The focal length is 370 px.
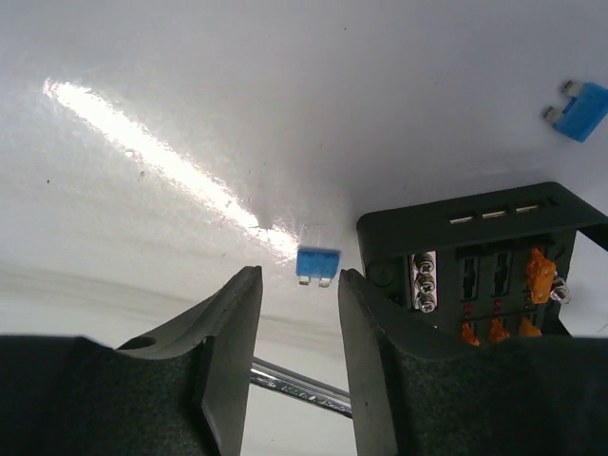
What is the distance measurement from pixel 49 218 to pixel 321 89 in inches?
5.13

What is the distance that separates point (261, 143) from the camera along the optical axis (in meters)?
0.146

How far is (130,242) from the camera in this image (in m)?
0.170

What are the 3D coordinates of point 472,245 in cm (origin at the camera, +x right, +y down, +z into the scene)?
(6.6, 0.6, 14.9)

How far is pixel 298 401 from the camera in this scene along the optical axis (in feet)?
0.761

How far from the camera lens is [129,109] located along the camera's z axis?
13.9 centimetres

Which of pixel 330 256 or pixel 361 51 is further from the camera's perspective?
pixel 330 256

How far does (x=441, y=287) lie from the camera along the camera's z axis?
0.153m

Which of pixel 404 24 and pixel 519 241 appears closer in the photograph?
pixel 404 24

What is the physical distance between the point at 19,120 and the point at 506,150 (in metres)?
0.190

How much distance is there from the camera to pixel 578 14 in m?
0.124

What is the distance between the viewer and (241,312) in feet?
0.334

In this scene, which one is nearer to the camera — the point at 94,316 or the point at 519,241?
the point at 519,241

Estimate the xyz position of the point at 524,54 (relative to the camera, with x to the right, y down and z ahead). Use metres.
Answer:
(0.077, -0.062, 0.130)

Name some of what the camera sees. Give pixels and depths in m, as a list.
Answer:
- fuse box (480, 261): 0.147 m
- loose blue fuse (317, 263): 0.176 m

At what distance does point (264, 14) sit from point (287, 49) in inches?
0.51

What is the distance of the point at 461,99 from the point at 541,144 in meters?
0.040

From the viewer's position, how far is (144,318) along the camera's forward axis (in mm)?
195
